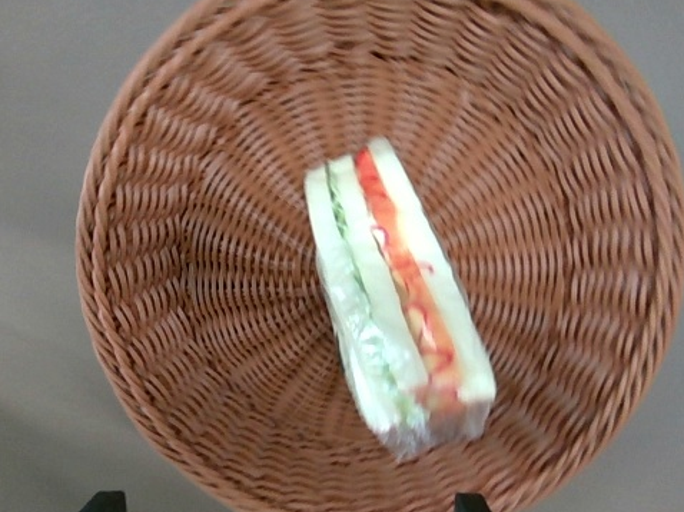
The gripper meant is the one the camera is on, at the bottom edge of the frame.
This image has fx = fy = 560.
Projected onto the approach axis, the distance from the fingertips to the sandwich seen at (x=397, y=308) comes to 6.9 centimeters.
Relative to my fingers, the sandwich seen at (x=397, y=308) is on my right.
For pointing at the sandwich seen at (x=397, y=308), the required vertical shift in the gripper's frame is up.
